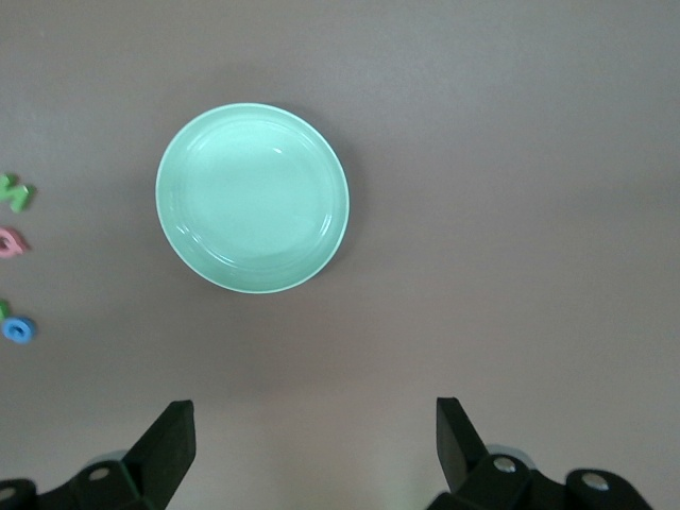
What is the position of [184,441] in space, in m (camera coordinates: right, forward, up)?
(-0.054, 0.139, -0.063)

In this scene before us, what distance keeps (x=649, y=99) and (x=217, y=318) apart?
1.722 feet

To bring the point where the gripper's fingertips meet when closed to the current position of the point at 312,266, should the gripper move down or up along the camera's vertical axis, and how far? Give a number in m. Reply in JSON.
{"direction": "up", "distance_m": 0.049}

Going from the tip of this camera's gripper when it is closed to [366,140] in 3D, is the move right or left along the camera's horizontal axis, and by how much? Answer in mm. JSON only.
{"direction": "right", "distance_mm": 35}

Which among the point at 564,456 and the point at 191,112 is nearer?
the point at 191,112

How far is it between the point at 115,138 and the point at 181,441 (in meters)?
0.39

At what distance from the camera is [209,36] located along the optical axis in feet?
1.30

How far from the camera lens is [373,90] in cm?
41.3

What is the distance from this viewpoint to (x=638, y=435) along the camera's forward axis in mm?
551

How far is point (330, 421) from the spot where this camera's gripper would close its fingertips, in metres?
0.41

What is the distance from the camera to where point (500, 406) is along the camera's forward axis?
53.4cm

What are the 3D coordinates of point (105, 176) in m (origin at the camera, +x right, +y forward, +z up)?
(-0.253, 0.437, 0.085)

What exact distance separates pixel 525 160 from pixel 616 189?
11.0cm

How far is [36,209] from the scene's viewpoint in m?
0.45

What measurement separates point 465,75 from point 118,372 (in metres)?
0.53

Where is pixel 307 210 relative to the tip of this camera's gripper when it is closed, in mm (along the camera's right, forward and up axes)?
(-27, 282, 109)

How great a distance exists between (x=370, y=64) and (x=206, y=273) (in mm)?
276

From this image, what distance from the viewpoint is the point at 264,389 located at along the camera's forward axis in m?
0.52

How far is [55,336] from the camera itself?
49.7 cm

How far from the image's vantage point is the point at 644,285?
18.95 inches

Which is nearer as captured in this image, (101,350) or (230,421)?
(101,350)

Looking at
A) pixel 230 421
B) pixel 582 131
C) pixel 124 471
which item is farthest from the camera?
pixel 230 421

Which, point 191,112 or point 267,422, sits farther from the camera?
point 267,422

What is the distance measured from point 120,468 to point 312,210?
14.02 inches

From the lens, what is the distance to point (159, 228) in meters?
0.46

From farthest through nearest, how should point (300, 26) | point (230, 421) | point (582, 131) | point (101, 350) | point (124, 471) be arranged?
point (230, 421), point (101, 350), point (582, 131), point (300, 26), point (124, 471)

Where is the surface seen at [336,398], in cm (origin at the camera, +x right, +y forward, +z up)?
(-0.8, 52.9, -18.3)
